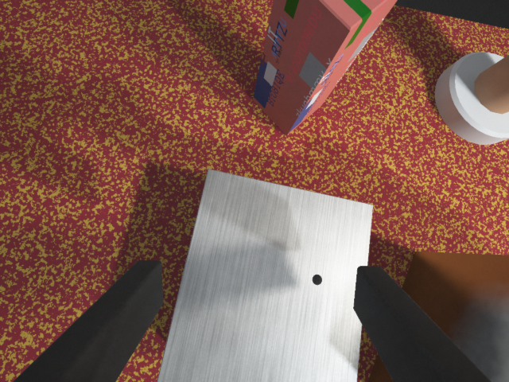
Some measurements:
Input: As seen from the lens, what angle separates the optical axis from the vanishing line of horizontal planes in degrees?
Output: 77
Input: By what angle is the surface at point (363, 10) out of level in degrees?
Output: 2
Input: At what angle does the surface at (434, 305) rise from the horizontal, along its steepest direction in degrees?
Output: 90
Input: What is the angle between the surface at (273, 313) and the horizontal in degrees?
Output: 0
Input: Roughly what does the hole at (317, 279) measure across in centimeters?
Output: 0.6
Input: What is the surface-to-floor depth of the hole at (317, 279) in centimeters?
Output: 1.2
